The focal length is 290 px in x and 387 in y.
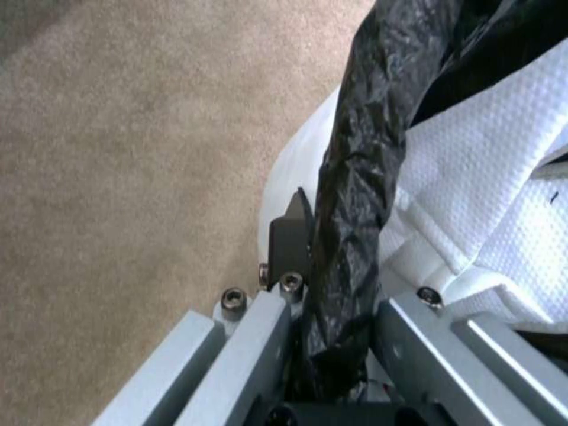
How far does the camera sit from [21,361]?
0.336 metres

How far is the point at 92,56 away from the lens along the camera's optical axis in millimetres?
479

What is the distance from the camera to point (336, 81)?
2.257 ft

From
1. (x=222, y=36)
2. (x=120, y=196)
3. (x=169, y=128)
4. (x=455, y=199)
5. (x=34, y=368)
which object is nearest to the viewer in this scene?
(x=455, y=199)

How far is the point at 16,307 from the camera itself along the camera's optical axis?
1.145ft

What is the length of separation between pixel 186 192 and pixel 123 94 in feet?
0.537

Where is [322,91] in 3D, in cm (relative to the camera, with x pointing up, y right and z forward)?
(20.5, 8.9, 65.5)

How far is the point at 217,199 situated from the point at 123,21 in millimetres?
304

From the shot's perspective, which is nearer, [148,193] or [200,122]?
[148,193]

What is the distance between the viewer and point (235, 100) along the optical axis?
55.6 centimetres

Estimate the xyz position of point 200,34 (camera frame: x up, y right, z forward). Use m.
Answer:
(0.265, -0.166, 0.574)

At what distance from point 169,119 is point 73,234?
0.196m

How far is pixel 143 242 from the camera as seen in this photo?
422 millimetres

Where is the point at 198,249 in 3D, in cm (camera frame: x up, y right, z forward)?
(-4.3, -13.1, 44.8)

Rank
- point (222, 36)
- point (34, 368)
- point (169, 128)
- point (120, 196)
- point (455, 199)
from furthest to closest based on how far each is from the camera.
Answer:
point (222, 36)
point (169, 128)
point (120, 196)
point (34, 368)
point (455, 199)

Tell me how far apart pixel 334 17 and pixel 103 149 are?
0.610 meters

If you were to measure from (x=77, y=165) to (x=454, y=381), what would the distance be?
0.499 m

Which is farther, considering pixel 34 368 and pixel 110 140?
pixel 110 140

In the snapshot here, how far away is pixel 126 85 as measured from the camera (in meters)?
0.486

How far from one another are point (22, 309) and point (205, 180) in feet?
0.868

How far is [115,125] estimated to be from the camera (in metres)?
0.459

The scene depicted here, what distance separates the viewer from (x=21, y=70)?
43.3cm

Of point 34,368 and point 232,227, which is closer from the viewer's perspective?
point 34,368
